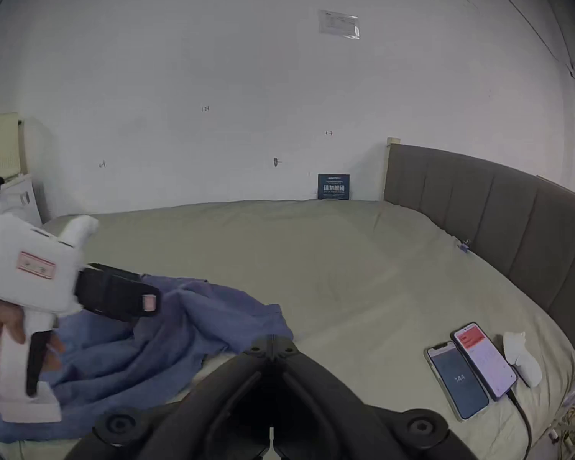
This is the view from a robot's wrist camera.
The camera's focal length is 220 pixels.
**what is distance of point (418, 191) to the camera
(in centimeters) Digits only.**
78.8

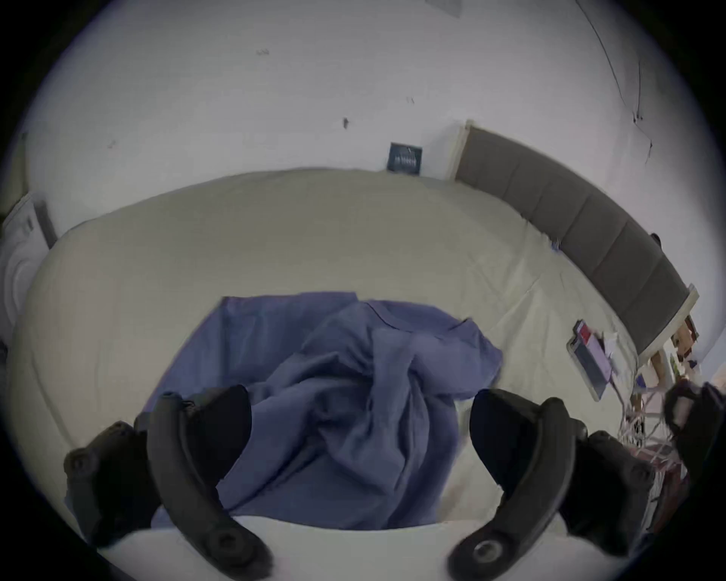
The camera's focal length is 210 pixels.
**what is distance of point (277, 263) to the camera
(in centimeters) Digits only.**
29.3

